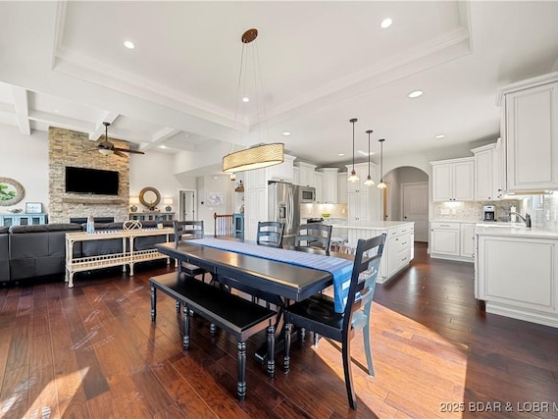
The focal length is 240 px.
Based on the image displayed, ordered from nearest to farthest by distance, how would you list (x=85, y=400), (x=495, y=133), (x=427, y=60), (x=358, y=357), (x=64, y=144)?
(x=85, y=400)
(x=358, y=357)
(x=427, y=60)
(x=495, y=133)
(x=64, y=144)

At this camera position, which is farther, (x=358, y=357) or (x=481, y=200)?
(x=481, y=200)

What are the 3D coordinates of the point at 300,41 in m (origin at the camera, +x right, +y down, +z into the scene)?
(0.21, -1.74, 2.48)

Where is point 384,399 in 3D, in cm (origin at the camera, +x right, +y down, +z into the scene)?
(66, 120, 155)

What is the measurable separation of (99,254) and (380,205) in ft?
22.7

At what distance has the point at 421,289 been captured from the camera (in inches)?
143

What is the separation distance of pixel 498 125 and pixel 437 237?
8.45ft

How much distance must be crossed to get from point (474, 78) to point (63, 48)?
4.61 m

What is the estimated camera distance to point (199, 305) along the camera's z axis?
1.81 metres

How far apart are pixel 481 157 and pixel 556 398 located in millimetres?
5195

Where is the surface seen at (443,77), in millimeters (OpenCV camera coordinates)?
(1867, -1513, 2839)

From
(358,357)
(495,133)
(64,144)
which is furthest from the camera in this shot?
(64,144)

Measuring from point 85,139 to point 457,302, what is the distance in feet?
32.1

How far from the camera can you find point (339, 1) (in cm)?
202

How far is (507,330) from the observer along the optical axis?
248 cm

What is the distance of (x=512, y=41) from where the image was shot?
232cm

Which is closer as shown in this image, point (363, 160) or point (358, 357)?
point (358, 357)

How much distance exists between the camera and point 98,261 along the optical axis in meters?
3.73

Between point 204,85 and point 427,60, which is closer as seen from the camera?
point 427,60

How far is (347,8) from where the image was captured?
209cm

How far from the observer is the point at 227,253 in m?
2.25

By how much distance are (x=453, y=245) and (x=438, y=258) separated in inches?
17.1

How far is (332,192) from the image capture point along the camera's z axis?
7.53m
